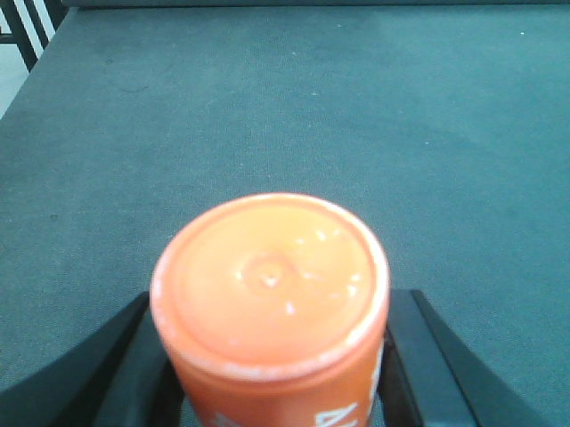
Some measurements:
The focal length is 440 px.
What distance is there between the spot at column 37, row 175 and the orange plastic cylinder at column 268, row 285?
A) 52.6cm
B) 90.0cm
Answer: A)
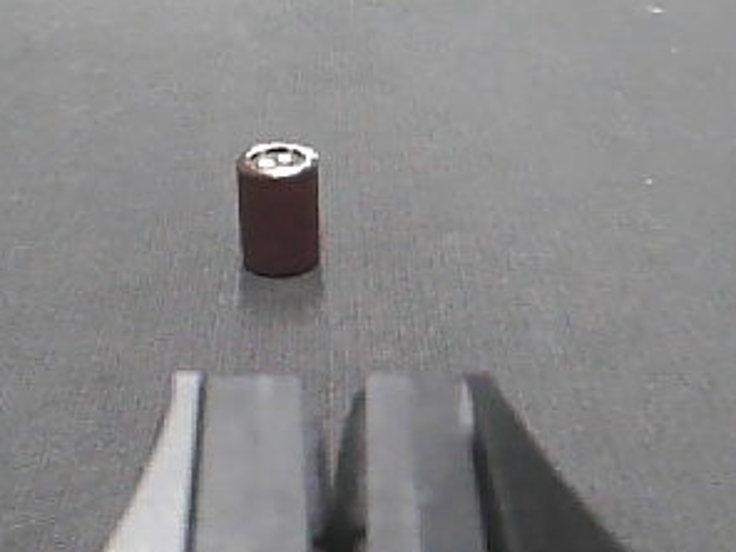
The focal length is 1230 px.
What distance is there between the cylindrical capacitor at column 277, row 207 and the spot at column 83, row 187?
A) 52.4cm
B) 111.2cm
C) 11.6cm
D) 24.7cm
Answer: C)
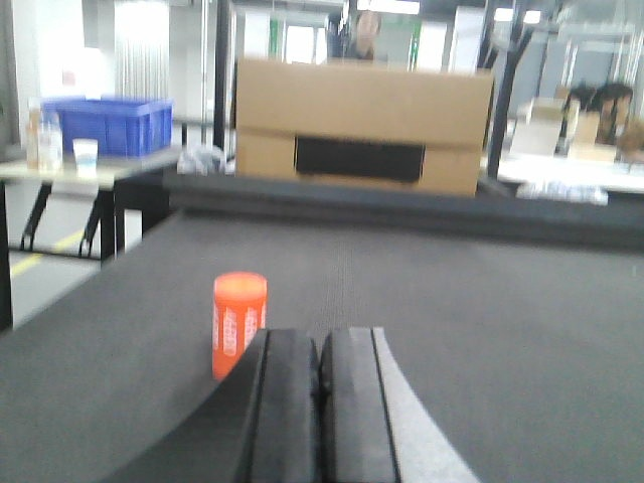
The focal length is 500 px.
What distance is there between the orange canister at column 239, row 324 and the spot at column 162, row 120?
A) 73.6cm
B) 51.8cm
C) 104.6cm
D) 148.6cm
Answer: D)
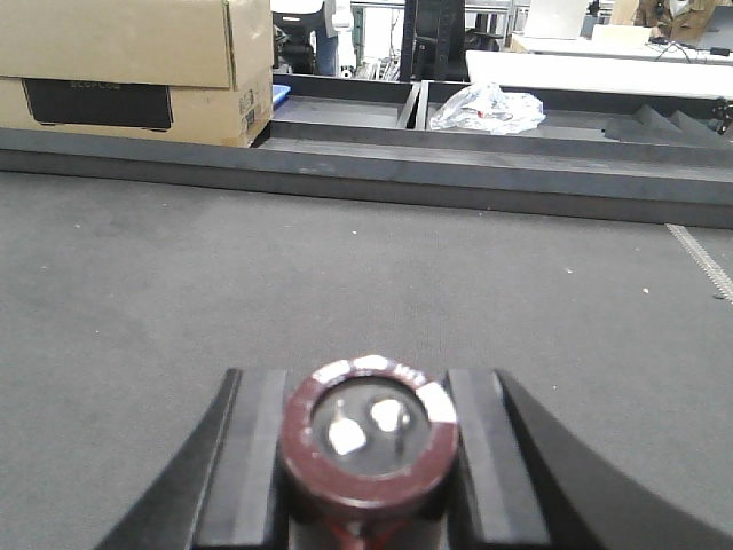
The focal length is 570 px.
What distance is there between the spot at column 478, row 201 and the small dark brown cylindrical capacitor at column 369, row 433?
A) 295.4cm
B) 157.4cm
C) 83.9cm
D) 554.3cm
Answer: C)
